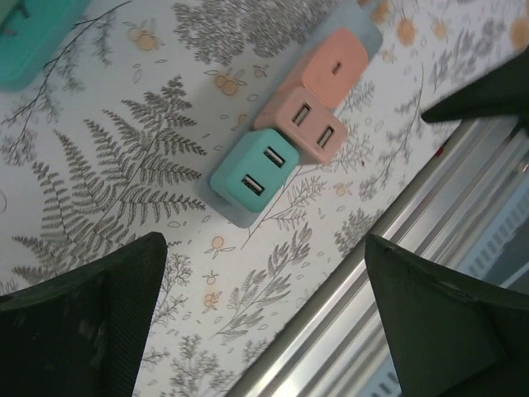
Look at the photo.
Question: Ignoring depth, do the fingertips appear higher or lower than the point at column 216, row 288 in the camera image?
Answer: higher

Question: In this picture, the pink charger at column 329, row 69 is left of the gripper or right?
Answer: right

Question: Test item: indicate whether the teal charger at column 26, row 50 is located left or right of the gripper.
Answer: left

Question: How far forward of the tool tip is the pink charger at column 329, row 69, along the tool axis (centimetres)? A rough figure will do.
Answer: 8

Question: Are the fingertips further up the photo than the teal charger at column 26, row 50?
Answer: no

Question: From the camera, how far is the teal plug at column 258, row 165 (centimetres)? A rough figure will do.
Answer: 16

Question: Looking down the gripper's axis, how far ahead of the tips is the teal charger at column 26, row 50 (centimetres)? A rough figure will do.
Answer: 8

